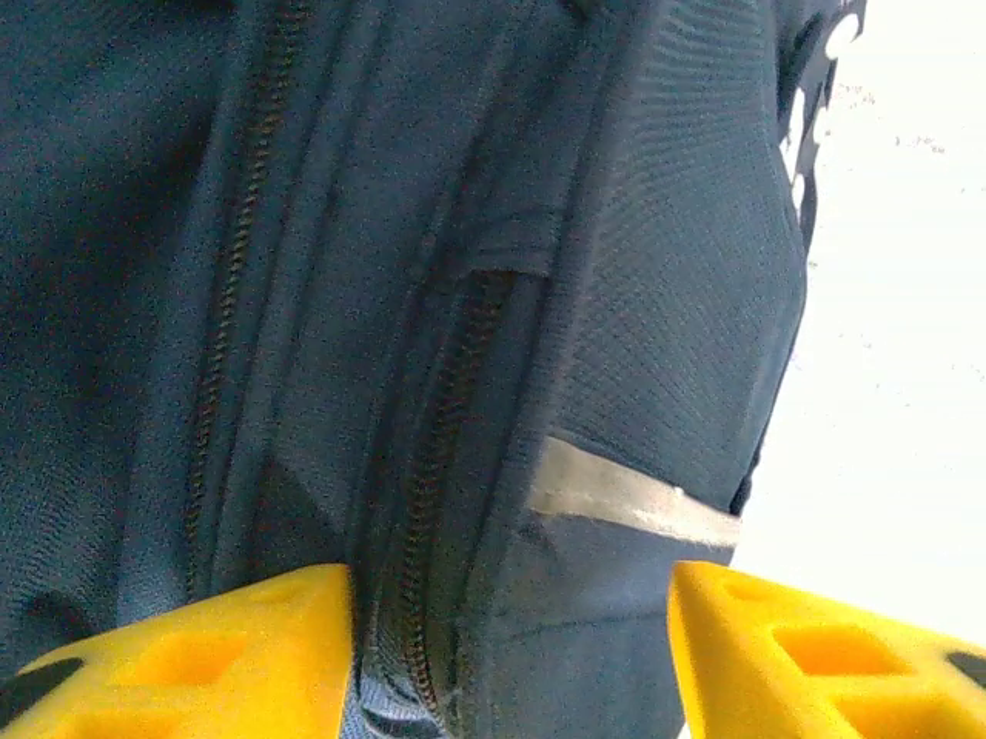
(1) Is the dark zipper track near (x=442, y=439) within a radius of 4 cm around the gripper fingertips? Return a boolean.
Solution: true
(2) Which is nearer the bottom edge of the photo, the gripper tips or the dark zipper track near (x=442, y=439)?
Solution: the gripper tips
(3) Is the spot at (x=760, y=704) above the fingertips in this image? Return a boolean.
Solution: false
